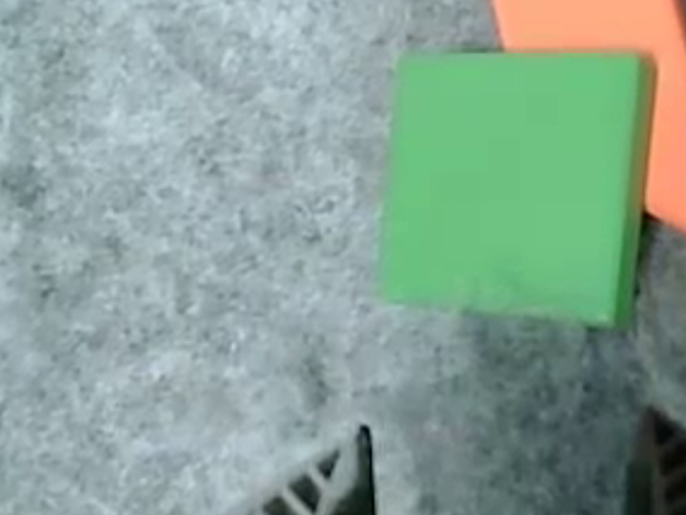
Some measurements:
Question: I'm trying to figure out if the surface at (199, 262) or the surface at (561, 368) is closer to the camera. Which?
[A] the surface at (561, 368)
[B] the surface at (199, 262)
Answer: [A]

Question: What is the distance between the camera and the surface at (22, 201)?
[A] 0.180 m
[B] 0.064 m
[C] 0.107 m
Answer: [A]

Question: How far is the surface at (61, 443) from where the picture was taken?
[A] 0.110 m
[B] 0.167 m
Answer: [B]

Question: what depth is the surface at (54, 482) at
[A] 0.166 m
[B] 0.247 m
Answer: [A]

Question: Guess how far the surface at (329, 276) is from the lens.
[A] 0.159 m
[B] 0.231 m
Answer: [A]

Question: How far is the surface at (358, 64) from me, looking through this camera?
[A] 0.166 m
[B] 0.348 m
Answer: [A]

